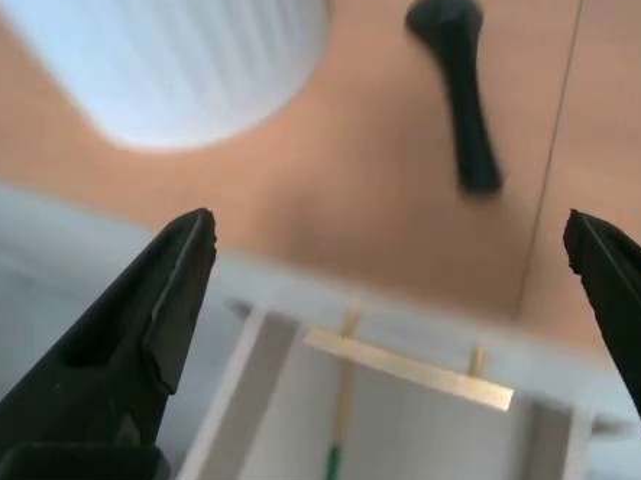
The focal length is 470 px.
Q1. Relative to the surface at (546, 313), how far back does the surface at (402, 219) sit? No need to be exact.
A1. about 3 centimeters

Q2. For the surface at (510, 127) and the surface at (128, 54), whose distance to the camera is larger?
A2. the surface at (510, 127)

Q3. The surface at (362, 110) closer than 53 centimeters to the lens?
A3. yes

